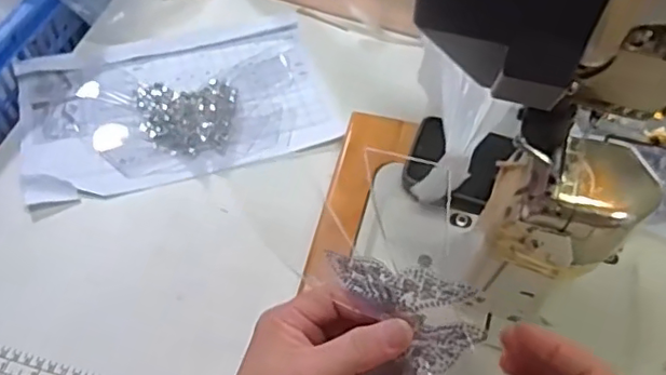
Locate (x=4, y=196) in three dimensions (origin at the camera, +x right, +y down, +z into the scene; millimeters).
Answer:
(-288, 8, 532)

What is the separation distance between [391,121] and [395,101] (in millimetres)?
60

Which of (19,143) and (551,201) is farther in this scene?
(19,143)

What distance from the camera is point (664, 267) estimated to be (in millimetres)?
485

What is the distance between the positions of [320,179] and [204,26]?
9.58 inches

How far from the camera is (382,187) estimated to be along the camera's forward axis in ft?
1.737

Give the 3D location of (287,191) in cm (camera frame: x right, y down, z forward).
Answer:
(-4.0, 0.4, 54.3)

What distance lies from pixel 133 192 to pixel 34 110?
15.1cm

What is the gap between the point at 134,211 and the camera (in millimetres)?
534

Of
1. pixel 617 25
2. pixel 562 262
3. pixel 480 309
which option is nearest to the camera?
pixel 617 25

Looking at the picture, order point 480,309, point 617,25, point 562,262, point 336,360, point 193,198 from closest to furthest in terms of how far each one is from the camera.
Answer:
point 617,25 → point 336,360 → point 562,262 → point 480,309 → point 193,198

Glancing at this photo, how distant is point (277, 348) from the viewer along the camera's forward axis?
32.2 centimetres

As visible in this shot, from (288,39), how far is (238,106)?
11.5cm

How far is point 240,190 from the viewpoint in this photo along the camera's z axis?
1.797 ft

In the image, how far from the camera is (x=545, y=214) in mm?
336

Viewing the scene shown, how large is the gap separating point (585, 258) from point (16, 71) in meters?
0.543

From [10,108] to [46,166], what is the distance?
0.396 ft

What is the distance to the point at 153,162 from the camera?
566 mm

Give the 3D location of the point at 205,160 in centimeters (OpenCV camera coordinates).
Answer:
(-11.7, -2.5, 56.5)

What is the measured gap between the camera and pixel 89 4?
654mm

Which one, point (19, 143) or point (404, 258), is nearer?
point (404, 258)

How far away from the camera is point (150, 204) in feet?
1.770

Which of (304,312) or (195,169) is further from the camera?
(195,169)
